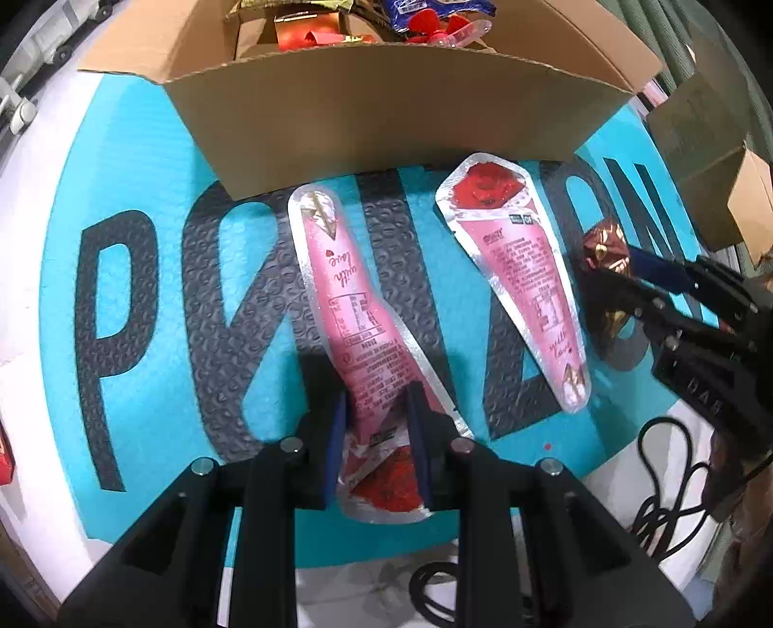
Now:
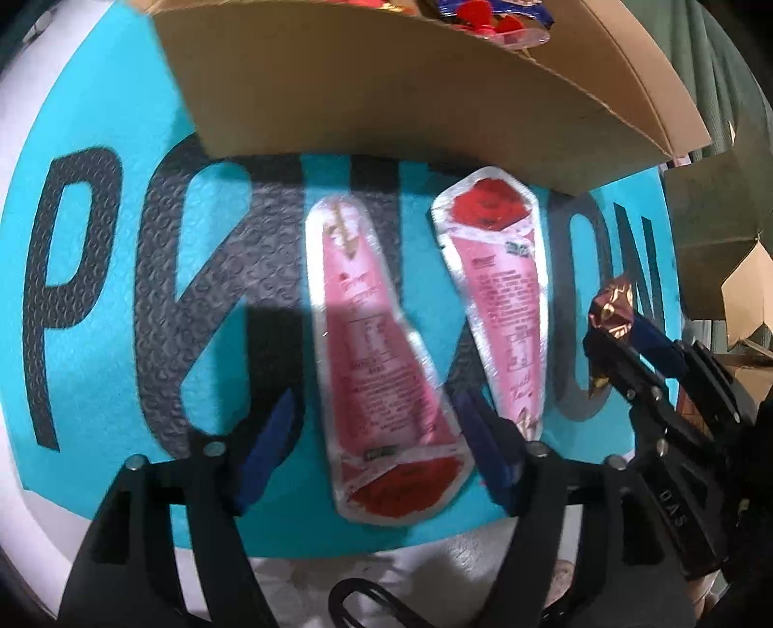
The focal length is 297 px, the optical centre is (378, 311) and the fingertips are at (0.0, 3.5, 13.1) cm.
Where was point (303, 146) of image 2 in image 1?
[311, 175]
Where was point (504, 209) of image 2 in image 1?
[500, 187]
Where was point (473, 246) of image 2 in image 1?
[480, 225]
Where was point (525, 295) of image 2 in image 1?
[539, 258]
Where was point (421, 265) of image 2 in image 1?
[439, 253]
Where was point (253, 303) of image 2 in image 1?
[297, 315]
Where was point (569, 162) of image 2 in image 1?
[543, 129]
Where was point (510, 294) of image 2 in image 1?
[525, 260]
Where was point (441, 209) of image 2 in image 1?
[444, 200]
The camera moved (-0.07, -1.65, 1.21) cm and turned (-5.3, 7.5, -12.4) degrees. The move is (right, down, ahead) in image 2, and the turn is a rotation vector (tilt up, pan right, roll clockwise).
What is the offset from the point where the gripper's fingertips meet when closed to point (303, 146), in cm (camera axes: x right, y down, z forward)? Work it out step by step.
In image 1: (311, 175)
Lens distortion: too large to triangulate
Depth ≈ 11.3 cm
Right of the camera ≈ -3.3 cm
Down from the camera ≈ -7.2 cm
Offset = (right, down, depth) - fingertips = (-3.3, -7.2, 11.3) - (0.0, 3.5, 13.1) = (-3.3, -10.7, -1.8) cm
Would closing now pinch that exact spot? no
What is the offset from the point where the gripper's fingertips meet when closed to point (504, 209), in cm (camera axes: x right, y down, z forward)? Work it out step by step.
In image 1: (500, 187)
Lens distortion: large, but it has little effect on this depth
Without the rotation = (500, 187) rotated by (5.3, -7.5, 12.4) degrees = (487, 186)
Parallax in y = 186 - 209 = -23 px
Pixels from centre = 186 - 311 = -125 px
Depth = (focal length × move down - pixels from centre × move ahead) / parallax = (297 × (-1.65) - (-125) × 1.21) / (-23) = (-490.05 - (-151.25)) / (-23) = -338.8 / (-23) = 14.7 cm
Right of the camera ≈ 7.0 cm
Down from the camera ≈ -5.6 cm
Offset = (right, down, depth) - fingertips = (7.0, -5.6, 14.7) - (0.0, 3.5, 13.1) = (7.0, -9.1, 1.6) cm
Would closing now pinch that exact spot? no
